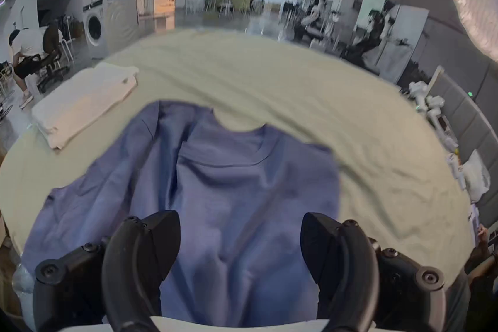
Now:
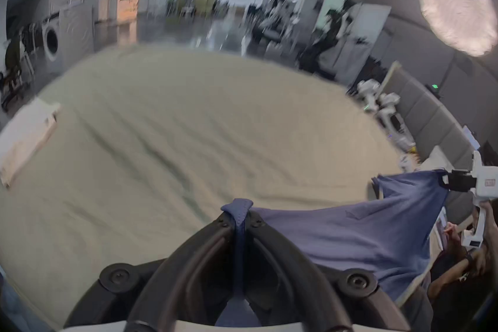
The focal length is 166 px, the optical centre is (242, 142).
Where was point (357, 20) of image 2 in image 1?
[397, 21]
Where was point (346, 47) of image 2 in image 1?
[387, 48]
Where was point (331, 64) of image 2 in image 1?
[373, 63]
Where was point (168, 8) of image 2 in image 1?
[206, 3]
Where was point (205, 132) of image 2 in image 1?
[320, 110]
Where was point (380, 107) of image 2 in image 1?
[428, 108]
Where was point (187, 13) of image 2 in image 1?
[226, 9]
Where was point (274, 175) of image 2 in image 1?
[380, 152]
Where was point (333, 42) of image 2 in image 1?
[376, 42]
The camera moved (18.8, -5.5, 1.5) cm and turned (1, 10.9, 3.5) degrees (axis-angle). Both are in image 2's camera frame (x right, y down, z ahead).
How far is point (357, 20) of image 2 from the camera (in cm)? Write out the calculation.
Match in image 1: (397, 21)
Lens distortion: too large to triangulate
Depth by eye ≈ 211.2 cm
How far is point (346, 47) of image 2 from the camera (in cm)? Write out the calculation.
Match in image 1: (387, 48)
Lens distortion: too large to triangulate
Depth by eye ≈ 257.6 cm
